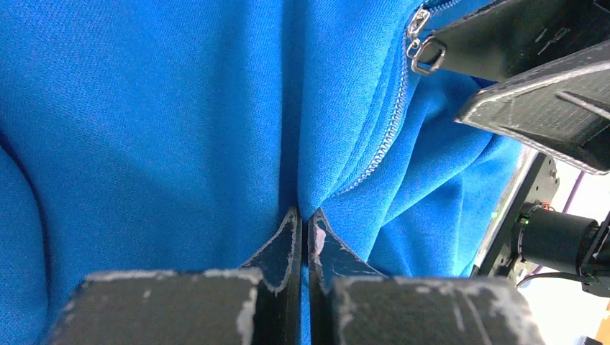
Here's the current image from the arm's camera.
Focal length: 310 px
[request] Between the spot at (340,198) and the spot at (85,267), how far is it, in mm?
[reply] ~108 mm
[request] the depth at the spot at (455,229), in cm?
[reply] It's 22.1 cm away.
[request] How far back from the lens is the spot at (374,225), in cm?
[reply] About 16.0 cm.
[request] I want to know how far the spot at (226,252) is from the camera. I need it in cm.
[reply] Its depth is about 13.6 cm.
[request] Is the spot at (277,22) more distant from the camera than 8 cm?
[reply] yes
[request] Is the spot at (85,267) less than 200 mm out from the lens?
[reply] yes
